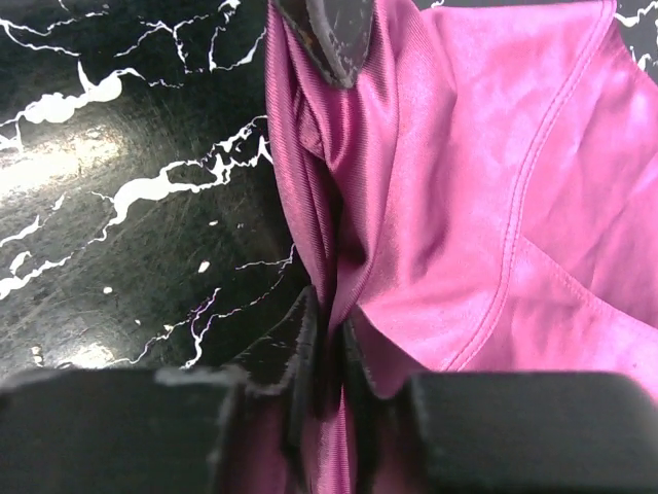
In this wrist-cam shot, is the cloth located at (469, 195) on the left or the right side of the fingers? Right.
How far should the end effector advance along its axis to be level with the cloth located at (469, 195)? Looks like 5.0 cm.
